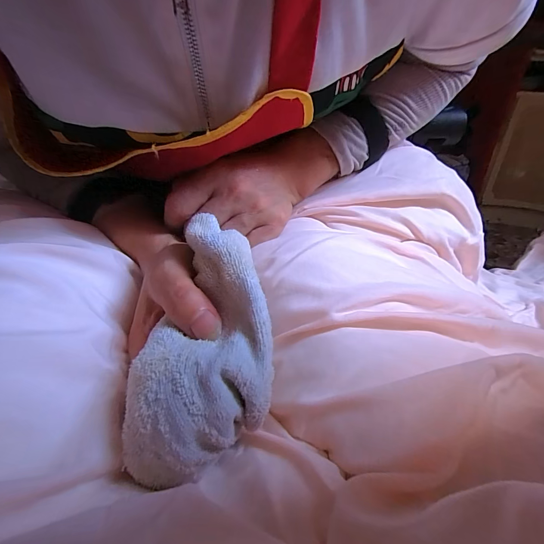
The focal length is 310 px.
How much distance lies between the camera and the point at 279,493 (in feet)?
0.415

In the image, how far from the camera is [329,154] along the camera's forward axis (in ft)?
0.888

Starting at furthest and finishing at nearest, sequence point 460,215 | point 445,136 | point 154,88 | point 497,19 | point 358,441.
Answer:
point 445,136 > point 460,215 > point 497,19 > point 154,88 > point 358,441

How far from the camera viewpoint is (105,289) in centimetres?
19.0

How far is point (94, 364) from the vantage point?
0.153m

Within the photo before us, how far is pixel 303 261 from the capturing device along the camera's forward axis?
0.200m

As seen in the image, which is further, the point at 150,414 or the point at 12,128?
the point at 12,128

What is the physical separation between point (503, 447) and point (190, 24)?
0.806 ft

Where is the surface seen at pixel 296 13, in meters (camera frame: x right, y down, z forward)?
(0.012, -0.128, 0.154)

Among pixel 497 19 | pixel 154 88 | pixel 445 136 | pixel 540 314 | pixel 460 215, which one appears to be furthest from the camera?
pixel 540 314

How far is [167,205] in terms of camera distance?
21.6 cm

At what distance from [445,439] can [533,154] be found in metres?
1.639

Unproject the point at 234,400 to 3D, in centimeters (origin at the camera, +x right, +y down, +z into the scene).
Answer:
(-1.4, 4.9, 11.8)

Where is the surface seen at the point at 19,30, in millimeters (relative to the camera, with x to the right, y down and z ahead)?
(-111, -106, 137)

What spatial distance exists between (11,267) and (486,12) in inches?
12.79

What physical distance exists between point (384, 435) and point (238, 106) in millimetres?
188

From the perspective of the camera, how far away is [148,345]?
14.9 centimetres

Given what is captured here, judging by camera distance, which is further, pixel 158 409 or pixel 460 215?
pixel 460 215

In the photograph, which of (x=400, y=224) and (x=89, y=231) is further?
(x=400, y=224)

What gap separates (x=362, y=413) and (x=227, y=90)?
18.5cm

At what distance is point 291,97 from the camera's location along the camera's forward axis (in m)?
0.184

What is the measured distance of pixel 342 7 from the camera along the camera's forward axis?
0.164 metres

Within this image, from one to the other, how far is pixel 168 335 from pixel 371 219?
0.187 meters
